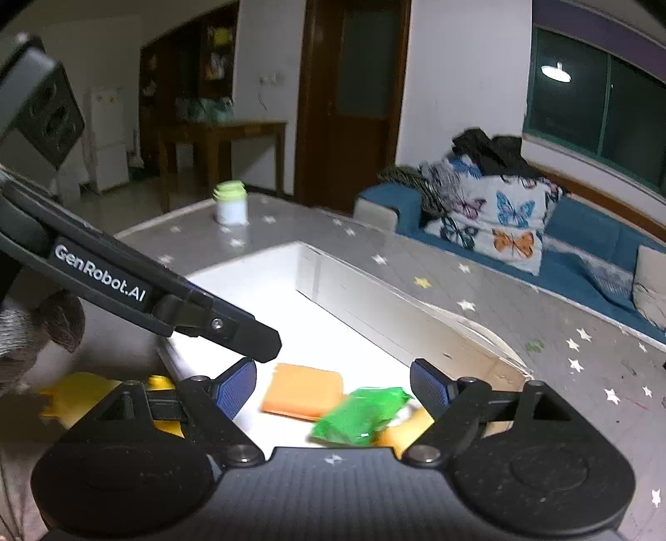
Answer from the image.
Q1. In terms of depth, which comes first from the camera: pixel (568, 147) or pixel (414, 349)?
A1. Pixel (414, 349)

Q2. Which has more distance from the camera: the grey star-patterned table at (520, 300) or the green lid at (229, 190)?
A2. The green lid

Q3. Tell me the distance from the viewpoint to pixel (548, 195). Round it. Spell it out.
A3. One hundred twenty-one centimetres

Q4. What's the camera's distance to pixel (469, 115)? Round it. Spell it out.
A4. One hundred fifty-one centimetres

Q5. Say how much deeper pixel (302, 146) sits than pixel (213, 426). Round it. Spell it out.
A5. Two hundred eighteen centimetres

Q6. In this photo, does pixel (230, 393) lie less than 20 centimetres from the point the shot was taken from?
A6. Yep

